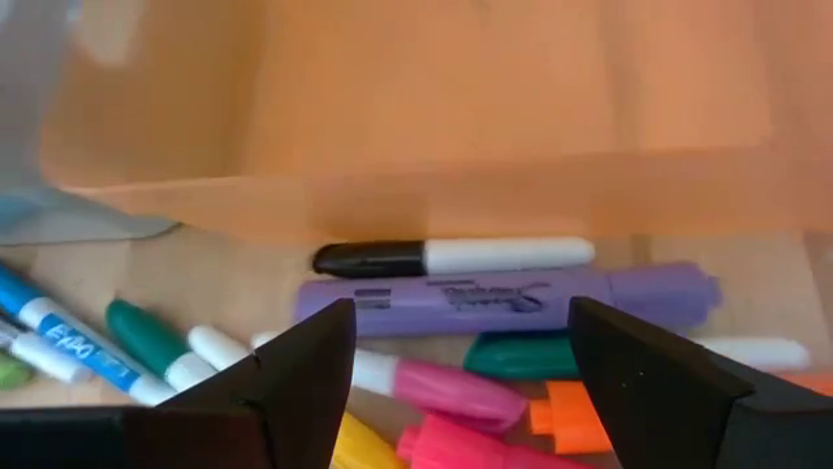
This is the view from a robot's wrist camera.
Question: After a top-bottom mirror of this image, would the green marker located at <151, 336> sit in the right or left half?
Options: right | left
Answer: left

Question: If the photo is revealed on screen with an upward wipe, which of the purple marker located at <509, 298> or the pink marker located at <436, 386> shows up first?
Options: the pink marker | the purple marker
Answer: the pink marker

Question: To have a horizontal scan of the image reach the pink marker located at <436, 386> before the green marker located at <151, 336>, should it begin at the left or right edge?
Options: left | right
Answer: right

